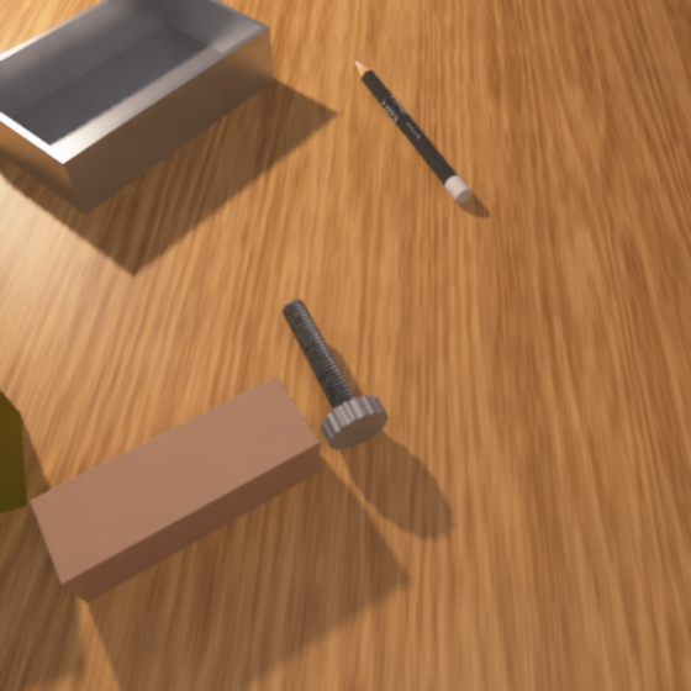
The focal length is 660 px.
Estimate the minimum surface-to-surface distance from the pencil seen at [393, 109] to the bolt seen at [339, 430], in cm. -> 11.7
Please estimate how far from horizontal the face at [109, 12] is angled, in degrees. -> 90
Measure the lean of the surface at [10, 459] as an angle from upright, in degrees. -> 0
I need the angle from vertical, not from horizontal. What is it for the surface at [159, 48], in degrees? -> 90
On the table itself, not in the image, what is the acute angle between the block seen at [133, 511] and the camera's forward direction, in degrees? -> 56
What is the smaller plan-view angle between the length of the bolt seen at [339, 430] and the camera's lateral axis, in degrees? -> 64
